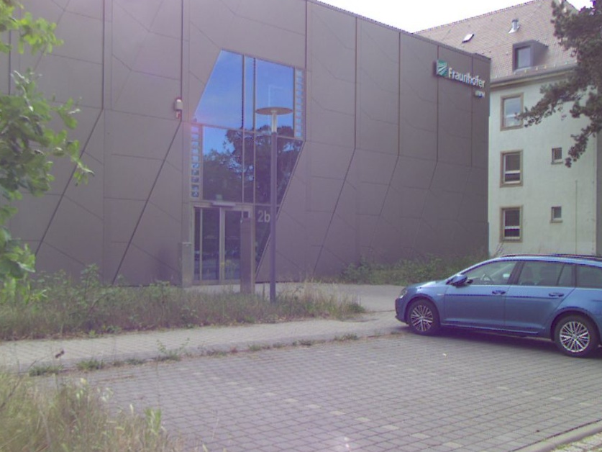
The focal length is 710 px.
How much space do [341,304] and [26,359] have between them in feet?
27.3

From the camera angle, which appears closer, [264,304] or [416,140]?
[264,304]

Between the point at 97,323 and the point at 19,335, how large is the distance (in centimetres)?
136

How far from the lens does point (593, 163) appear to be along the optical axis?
43.4m

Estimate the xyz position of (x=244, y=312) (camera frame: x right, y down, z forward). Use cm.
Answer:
(-109, 160, 1368)

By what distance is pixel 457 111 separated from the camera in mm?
32692

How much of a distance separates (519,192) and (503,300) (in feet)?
119

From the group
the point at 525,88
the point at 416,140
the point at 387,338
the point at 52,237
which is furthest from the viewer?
the point at 525,88

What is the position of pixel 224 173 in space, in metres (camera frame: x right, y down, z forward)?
(-5.31, -3.39, 48.57)

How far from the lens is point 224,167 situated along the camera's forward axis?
49.9 meters

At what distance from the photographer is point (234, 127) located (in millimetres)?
23284

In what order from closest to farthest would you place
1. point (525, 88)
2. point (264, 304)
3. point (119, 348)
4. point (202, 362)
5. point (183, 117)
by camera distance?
point (202, 362), point (119, 348), point (264, 304), point (183, 117), point (525, 88)

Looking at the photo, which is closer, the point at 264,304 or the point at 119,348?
the point at 119,348

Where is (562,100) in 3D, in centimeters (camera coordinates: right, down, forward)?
(1552, -719, 4479)

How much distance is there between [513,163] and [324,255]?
2712cm

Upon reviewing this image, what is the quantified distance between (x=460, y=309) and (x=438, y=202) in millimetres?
19414

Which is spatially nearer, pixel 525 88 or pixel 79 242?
pixel 79 242

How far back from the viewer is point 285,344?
10686 mm

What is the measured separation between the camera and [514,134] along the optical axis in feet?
154

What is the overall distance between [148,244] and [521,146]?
105 feet

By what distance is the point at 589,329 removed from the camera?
1121 centimetres

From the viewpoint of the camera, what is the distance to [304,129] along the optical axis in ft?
84.3

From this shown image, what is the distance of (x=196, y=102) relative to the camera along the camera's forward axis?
22115mm
